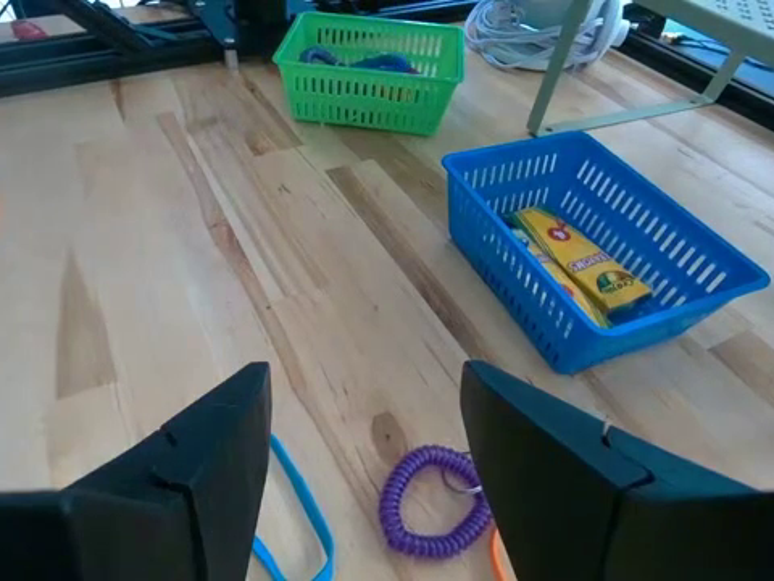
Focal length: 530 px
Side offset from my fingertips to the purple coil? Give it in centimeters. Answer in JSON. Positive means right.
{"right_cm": 2.9}
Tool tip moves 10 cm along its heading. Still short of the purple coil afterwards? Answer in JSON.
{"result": false}
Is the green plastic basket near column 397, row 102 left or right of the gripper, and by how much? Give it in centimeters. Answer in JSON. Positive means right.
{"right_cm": 4.7}
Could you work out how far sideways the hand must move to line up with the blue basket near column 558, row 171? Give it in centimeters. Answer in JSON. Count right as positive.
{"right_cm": 15.1}
